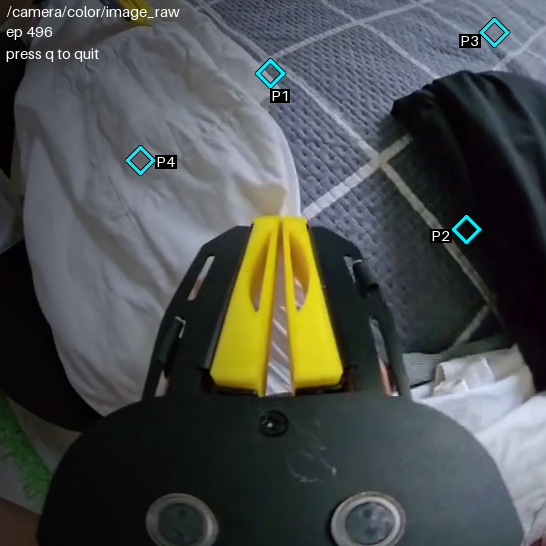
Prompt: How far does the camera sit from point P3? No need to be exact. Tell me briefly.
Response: Around 227 millimetres.

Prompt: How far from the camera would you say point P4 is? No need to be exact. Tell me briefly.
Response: Depth: 196 millimetres.

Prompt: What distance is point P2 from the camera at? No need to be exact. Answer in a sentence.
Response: I'd estimate 210 millimetres.

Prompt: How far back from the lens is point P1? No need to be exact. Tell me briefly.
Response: 238 millimetres.

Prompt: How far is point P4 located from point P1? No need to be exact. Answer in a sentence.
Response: I get 174 millimetres.

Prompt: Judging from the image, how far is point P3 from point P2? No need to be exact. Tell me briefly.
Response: 434 millimetres

